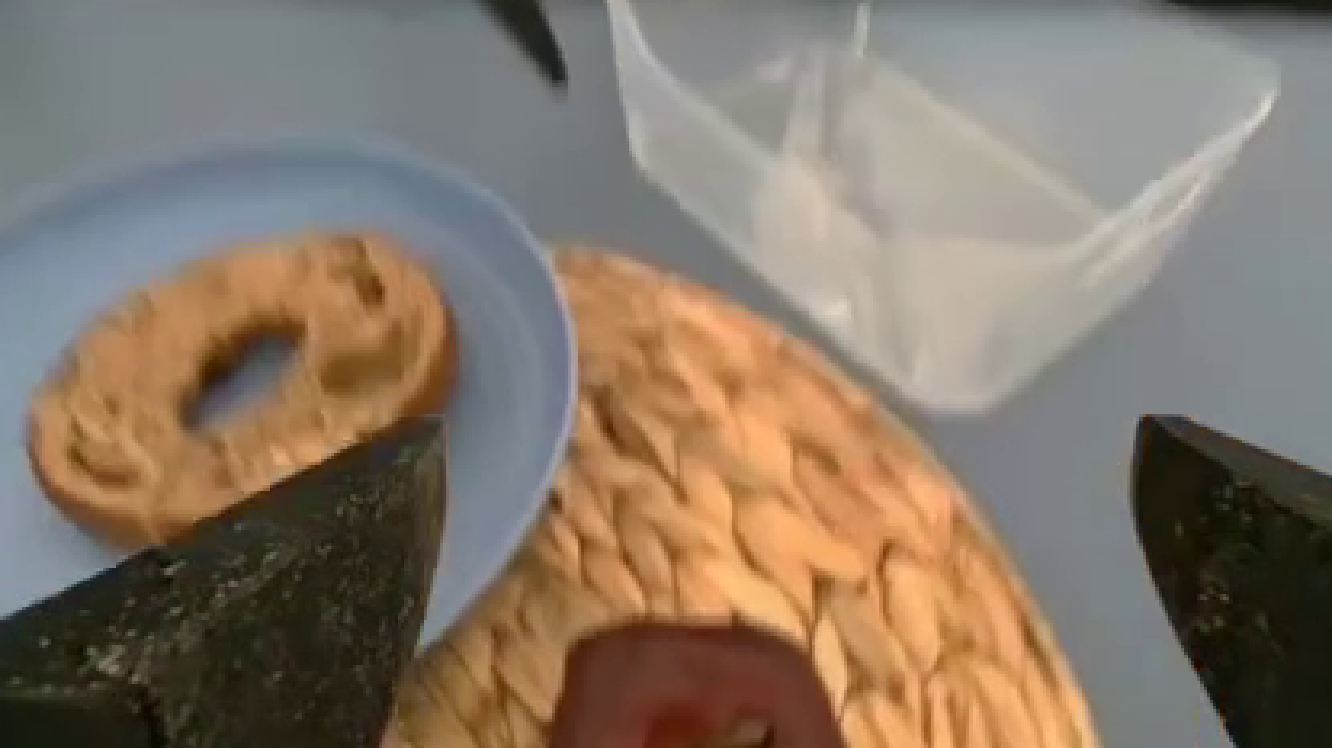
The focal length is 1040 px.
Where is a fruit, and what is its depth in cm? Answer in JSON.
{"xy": [688, 739], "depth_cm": 17.8}
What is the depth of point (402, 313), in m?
0.298
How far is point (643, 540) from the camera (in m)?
0.281
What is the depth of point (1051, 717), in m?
0.252
